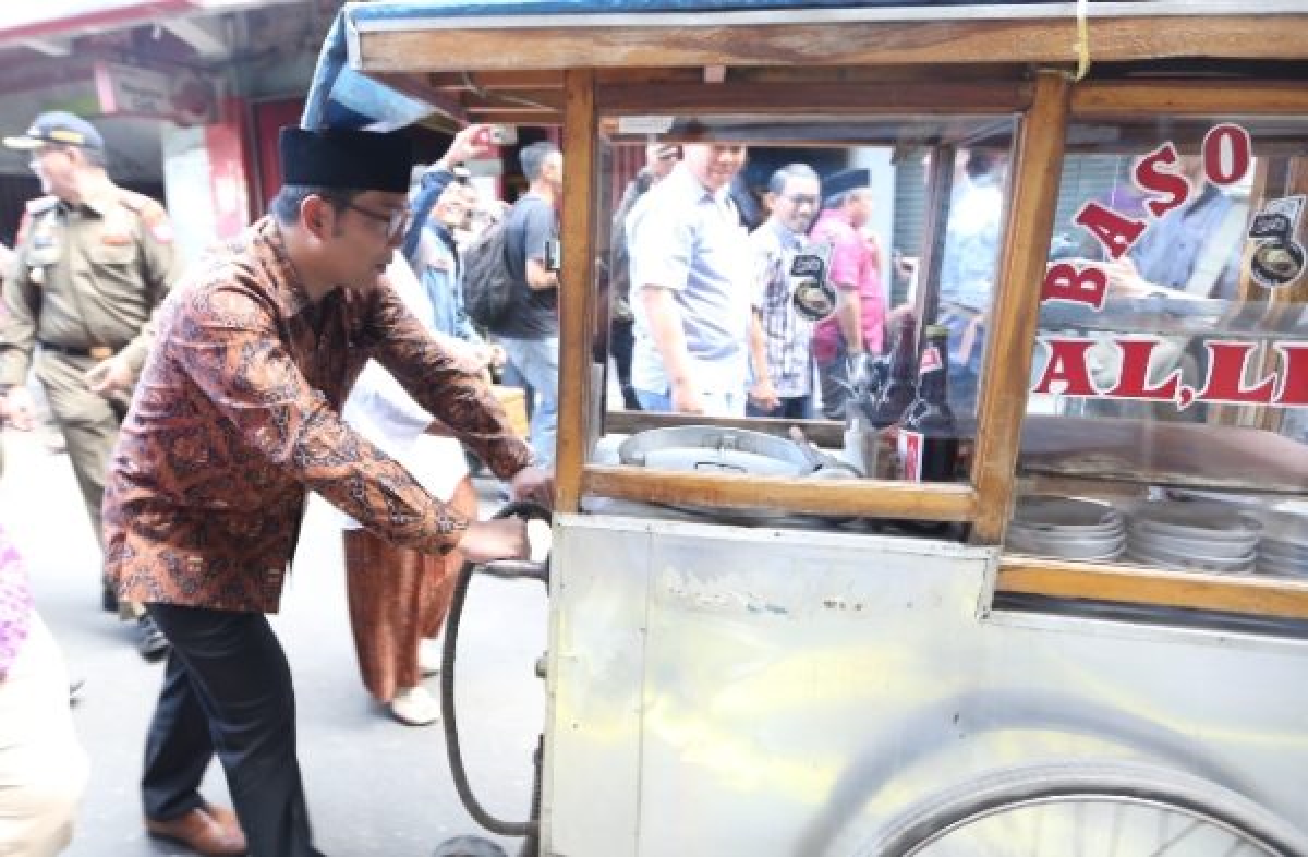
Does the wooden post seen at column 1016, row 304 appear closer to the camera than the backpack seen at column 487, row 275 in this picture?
Yes.
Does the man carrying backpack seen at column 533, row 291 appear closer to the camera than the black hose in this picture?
No.
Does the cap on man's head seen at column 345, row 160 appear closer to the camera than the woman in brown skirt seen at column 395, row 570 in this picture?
Yes.
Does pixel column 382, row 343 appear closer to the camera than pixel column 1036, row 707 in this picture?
No.
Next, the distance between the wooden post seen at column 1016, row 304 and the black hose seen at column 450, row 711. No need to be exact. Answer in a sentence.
The direct distance between the wooden post seen at column 1016, row 304 and the black hose seen at column 450, row 711 works out to 4 ft.
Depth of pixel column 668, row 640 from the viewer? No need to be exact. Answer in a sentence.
Pixel column 668, row 640 is at a depth of 7 ft.
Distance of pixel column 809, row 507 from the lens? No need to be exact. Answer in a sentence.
Along the camera's viewing axis, pixel column 809, row 507 is 7 ft out.
